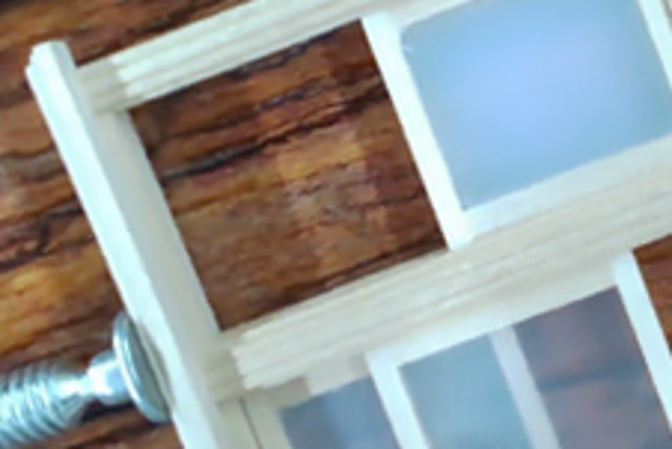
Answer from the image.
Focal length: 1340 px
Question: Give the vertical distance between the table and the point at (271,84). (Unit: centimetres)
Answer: About 0 centimeters.

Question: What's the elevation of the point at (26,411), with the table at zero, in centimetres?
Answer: About 2 centimeters.

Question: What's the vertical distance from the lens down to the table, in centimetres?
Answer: About 28 centimeters.

